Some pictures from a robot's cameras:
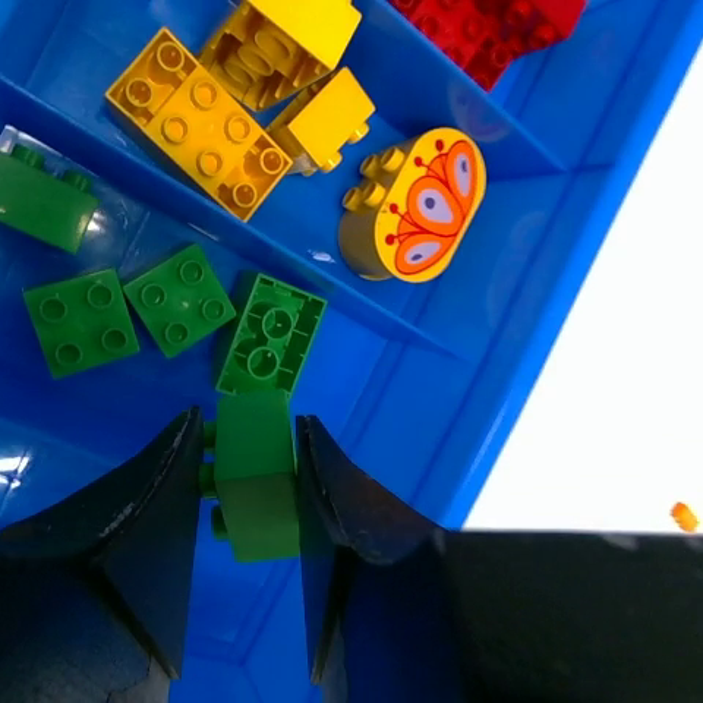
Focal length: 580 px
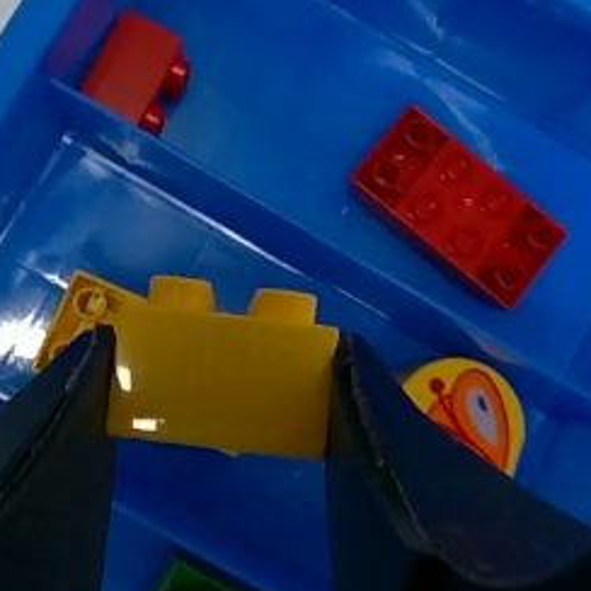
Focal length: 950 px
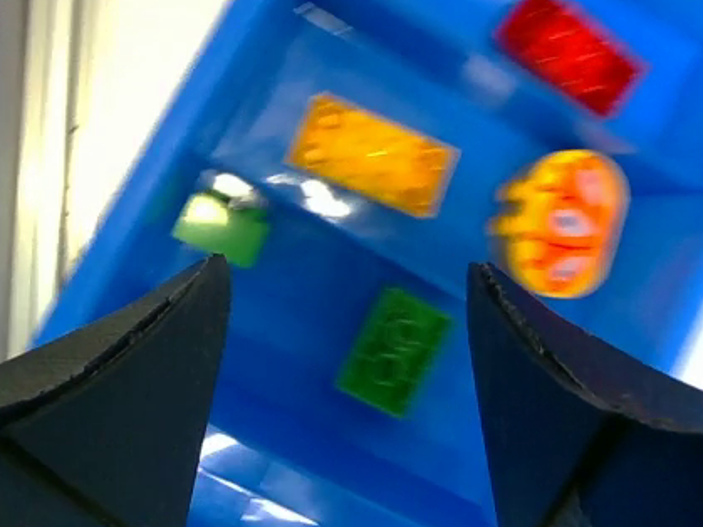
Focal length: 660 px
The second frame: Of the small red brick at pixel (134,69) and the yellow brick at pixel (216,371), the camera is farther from the small red brick.
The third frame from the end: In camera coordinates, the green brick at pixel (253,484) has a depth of thirteen centimetres.
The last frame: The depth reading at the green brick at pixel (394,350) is twenty-eight centimetres.
